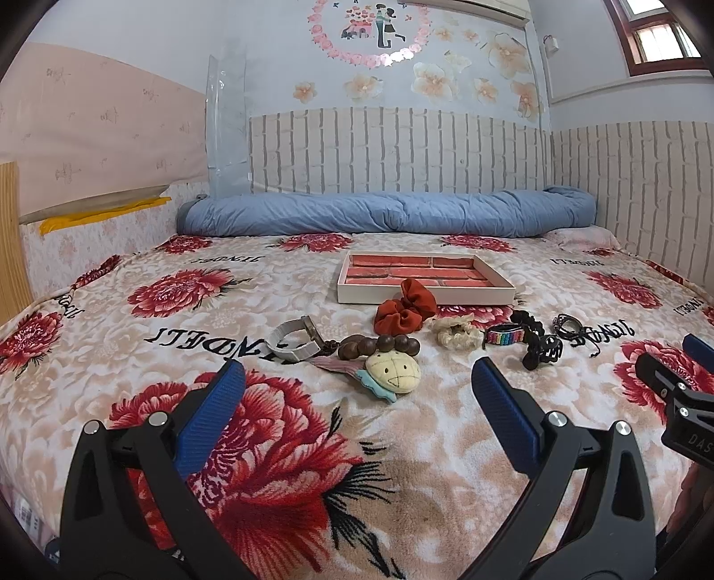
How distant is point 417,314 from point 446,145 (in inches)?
51.32

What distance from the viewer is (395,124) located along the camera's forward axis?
4.236ft

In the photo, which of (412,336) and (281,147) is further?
(281,147)

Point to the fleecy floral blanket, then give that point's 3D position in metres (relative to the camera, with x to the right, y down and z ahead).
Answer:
(402,446), at (0.038, 0.135, 0.198)

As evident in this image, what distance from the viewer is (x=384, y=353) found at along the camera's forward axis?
0.926ft

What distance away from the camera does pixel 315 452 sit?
191 millimetres

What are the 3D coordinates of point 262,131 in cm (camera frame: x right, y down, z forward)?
(-52.4, -84.9, 130.1)

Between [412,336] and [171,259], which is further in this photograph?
[171,259]

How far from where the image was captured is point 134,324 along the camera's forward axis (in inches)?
14.88

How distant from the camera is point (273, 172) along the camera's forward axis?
1390mm

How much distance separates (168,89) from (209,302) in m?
1.14

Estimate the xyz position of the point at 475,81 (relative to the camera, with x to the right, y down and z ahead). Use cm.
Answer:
(68.0, -116.6, 116.4)

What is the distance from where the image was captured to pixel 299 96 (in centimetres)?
123.1

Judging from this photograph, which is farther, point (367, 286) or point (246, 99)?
point (246, 99)

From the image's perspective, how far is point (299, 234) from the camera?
1.07 metres

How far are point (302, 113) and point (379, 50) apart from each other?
58.4 cm

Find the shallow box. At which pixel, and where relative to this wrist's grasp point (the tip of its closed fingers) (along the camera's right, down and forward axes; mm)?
(466, 296), offset (192, -13, 329)

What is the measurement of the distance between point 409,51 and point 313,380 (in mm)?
1675

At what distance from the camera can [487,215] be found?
1.03 m
